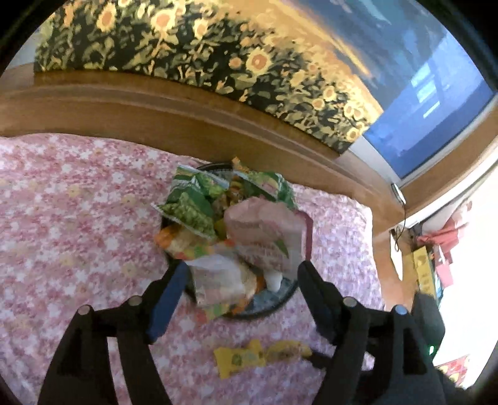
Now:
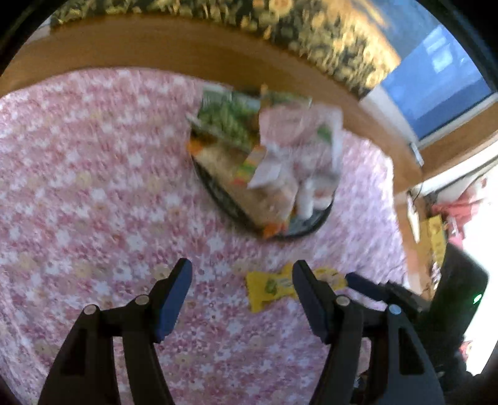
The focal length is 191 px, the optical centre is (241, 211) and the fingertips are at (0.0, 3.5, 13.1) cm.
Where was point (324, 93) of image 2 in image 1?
[301, 156]
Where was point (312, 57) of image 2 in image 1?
[290, 118]
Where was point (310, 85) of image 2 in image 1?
[287, 149]
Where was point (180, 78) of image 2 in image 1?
[154, 152]
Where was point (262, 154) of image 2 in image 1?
[227, 247]
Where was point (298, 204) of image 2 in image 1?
[265, 280]
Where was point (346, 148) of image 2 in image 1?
[322, 210]
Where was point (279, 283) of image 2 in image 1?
[244, 358]
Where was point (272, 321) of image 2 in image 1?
[240, 383]
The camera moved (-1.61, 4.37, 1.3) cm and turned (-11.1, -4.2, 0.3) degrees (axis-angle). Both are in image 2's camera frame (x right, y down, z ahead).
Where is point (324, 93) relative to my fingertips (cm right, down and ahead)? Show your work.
Same point in image 1: (301, 156)
Lens distortion: too large to triangulate
Depth ≈ 20.1 cm
Right of the camera ≈ 11.1 cm
Down from the camera ≈ -15.8 cm
Offset = (right, down, depth) − fingertips = (11.1, -15.8, 20.1) − (0.0, 3.5, 13.1) = (11.1, -19.3, 7.0) cm
Would closing now pinch that exact spot? no
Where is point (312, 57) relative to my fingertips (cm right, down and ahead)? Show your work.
Same point in image 1: (290, 118)
Lens distortion: too large to triangulate
Depth ≈ 18.1 cm
Right of the camera ≈ 9.6 cm
Down from the camera ≈ -20.9 cm
Offset = (right, down, depth) − fingertips = (9.6, -20.9, 18.1) − (0.0, 3.5, 13.1) = (9.6, -24.4, 5.0) cm
Would closing now pinch that exact spot? no
